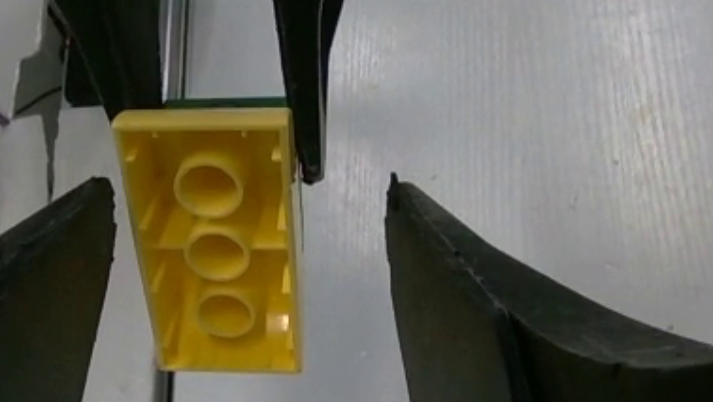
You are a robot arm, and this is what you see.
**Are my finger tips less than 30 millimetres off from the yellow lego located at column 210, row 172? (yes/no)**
Yes

